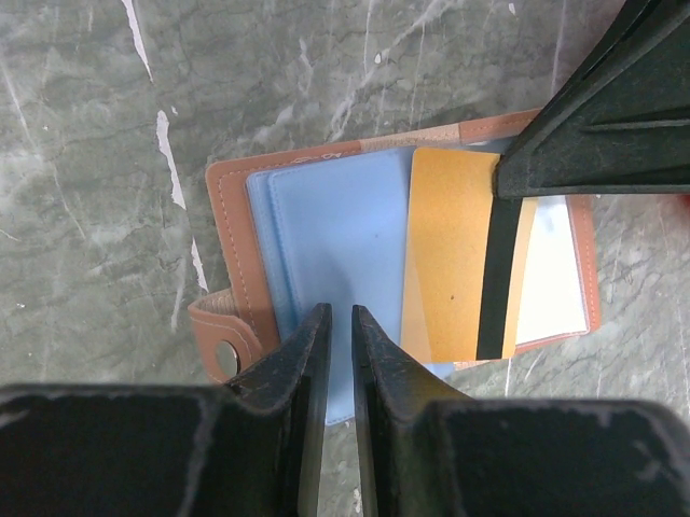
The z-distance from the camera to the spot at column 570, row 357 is 9.0 in.
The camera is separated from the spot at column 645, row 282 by 10.1 in.
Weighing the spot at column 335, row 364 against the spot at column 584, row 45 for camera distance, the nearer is the spot at column 335, row 364.
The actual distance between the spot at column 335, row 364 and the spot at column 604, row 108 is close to 5.1 in.
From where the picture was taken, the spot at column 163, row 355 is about 5.4 in away.
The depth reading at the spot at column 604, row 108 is 5.7 in.
